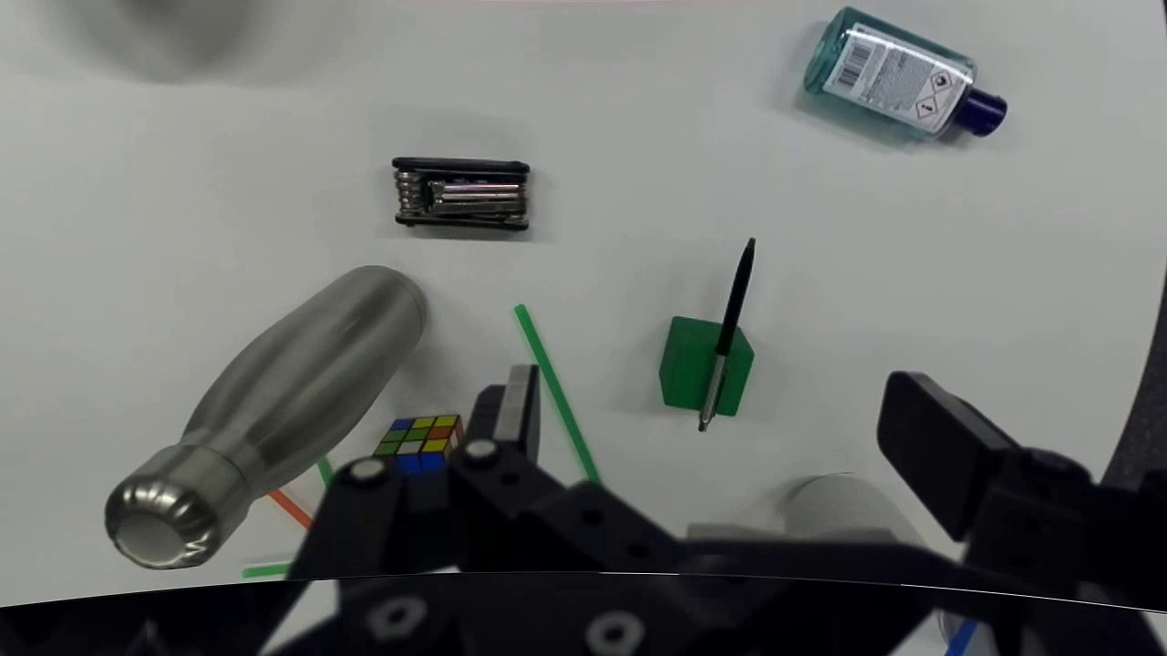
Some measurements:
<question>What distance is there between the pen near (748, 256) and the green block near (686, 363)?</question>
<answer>Around 0.081 m</answer>
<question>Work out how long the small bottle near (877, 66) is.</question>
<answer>Around 0.119 m</answer>
